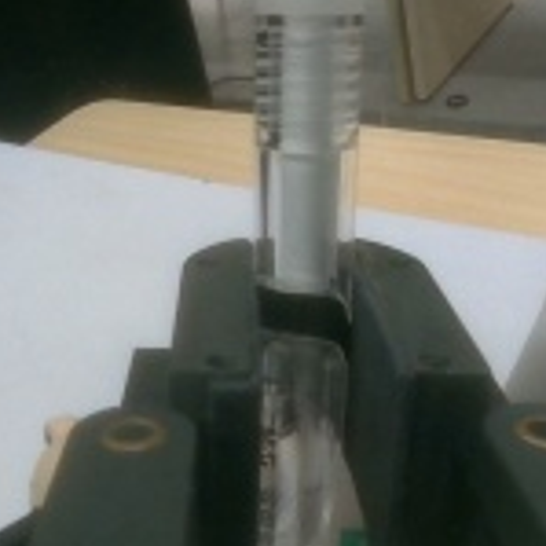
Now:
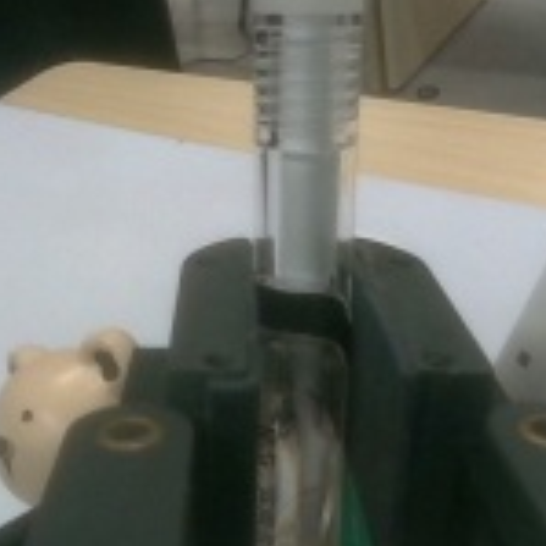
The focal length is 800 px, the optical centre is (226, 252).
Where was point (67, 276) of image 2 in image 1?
[101, 320]
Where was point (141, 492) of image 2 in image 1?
on the gripper
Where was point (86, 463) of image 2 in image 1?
on the gripper
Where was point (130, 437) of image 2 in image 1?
on the gripper
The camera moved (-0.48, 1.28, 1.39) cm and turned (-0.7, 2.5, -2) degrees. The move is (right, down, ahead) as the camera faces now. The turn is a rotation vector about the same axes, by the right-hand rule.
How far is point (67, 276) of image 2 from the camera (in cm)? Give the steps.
Same point in image 1: (101, 320)
Lens distortion: small
With the camera's turn undone = (101, 320) rotated by (0.7, -2.5, 2) degrees = (63, 306)
Shift in y = 306 - 276 = 30 px
Pixels from centre = 306 - 252 = 54 px
Depth = (focal length * move down - pixels from centre * move ahead) / shift = (800 * 1.28 - 54 * 1.39) / 30 = (1024 - 75.06) / 30 = 948.94 / 30 = 31.6 cm
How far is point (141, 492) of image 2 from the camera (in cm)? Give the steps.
Same point in image 1: it moves with the camera, so can't triangulate
Estimated depth ≈ 6.2 cm
